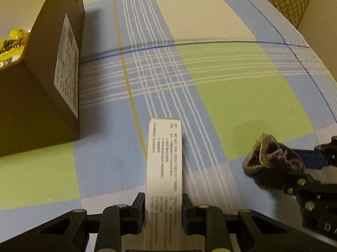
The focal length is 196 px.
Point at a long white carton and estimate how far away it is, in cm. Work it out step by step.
Pixel: (164, 167)
Edge pixels: (146, 183), (182, 184)
Span in pixels = sqrt((182 - 146)^2 + (184 - 183)^2) = 36 px
True span: about 2.5 cm
Depth = focal length * true span / span in pixels = 196 * 2.5 / 36 = 13.6 cm
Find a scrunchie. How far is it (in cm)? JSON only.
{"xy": [271, 157], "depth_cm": 15.1}
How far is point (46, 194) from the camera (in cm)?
16.3
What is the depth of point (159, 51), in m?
0.234
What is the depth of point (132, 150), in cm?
18.5
